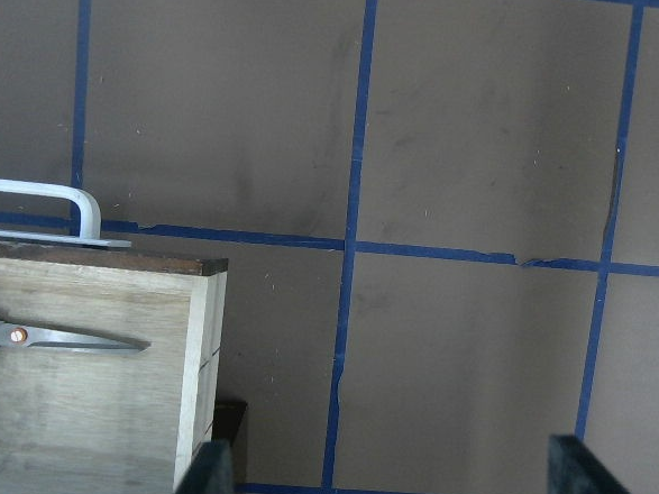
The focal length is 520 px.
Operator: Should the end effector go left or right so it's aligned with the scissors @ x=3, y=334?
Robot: left
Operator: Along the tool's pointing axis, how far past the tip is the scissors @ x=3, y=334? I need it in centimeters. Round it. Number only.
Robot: 18
